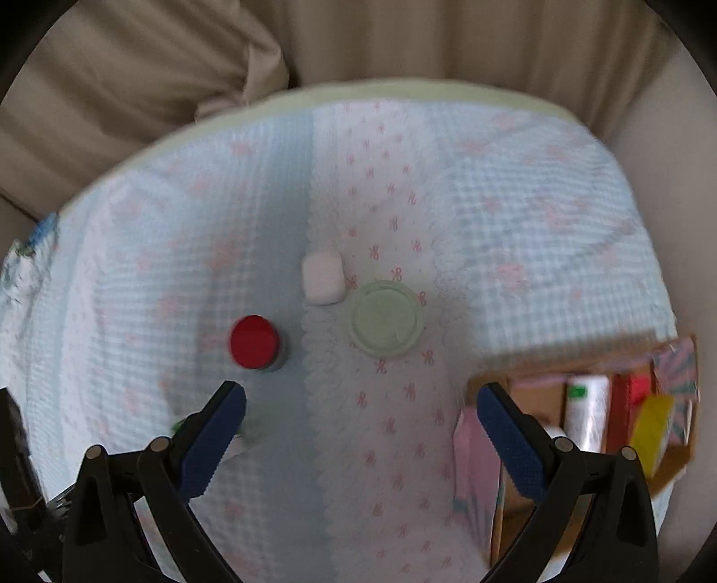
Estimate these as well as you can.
> Dragging the mouse pointer from the flat round pale green lid @ 385,318 to the red cap @ 254,341 in this image, which way would it move, left or right?
left
> If the photo were rotated 180 degrees, would the red cap @ 254,341 be to the right or left of the flat round pale green lid @ 385,318?
right
